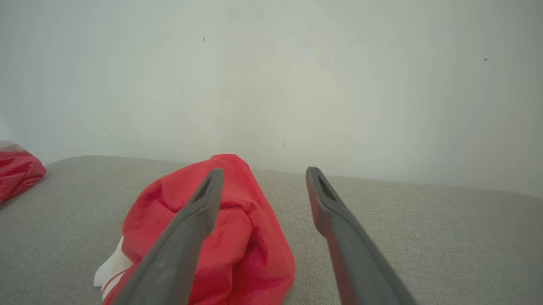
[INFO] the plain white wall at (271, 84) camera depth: 18.9 in
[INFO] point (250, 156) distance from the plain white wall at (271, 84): 7.7 in
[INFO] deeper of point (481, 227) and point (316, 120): point (316, 120)
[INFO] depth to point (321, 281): 7.7 in
